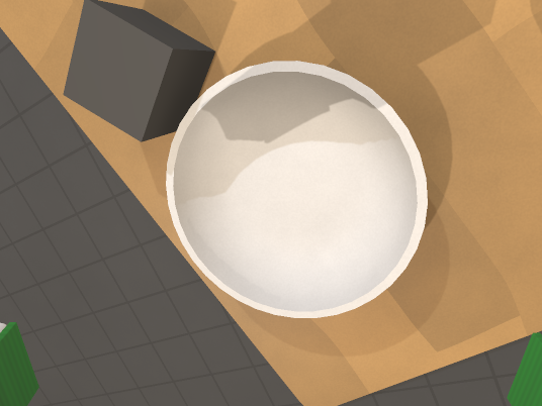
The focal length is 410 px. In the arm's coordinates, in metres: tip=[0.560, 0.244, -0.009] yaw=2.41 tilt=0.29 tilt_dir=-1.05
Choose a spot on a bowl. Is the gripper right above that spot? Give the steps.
Bowl: at (296, 189)
Spot straight below the gripper: (328, 228)
Gap right in the image ≈ -0.013 m
Gap up in the image ≈ 0.015 m
Image right, in the arm's axes = (cos(yaw), sin(yaw)) = (cos(2.41), sin(2.41)) = (-0.744, 0.668)
Image up, in the arm's axes = (-sin(yaw), cos(yaw)) = (-0.668, -0.744)
Move = gap right × image right + gap up × image up = -0.013 × (-0.744, 0.668) + 0.015 × (-0.668, -0.744) = (0.000, -0.020) m
Target = tip + move = (0.560, 0.244) + (0.000, -0.020) = (0.560, 0.224) m
Distance to move = √(0.000² + (-0.020)²) = 0.02000 m
Lined up (within 0.02 m)? 0.02000 ≥ 0.02, so no
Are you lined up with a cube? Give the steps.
Cube: at (134, 69)
Spot straight below the gripper: (328, 228)
Gap right in the image ≈ -0.061 m
Gap up in the image ≈ 0.057 m
Image right, in the arm's axes = (cos(yaw), sin(yaw)) = (cos(2.41), sin(2.41)) = (-0.744, 0.668)
Image up, in the arm's axes = (-sin(yaw), cos(yaw)) = (-0.668, -0.744)
Move = gap right × image right + gap up × image up = -0.061 × (-0.744, 0.668) + 0.057 × (-0.668, -0.744) = (0.007, -0.083) m
Target = tip + move = (0.560, 0.244) + (0.007, -0.083) = (0.567, 0.161) m
Distance to move = √(0.007² + (-0.083)²) = 0.083 m
Lined up (within 0.02 m)? 0.083 ≥ 0.02, so no
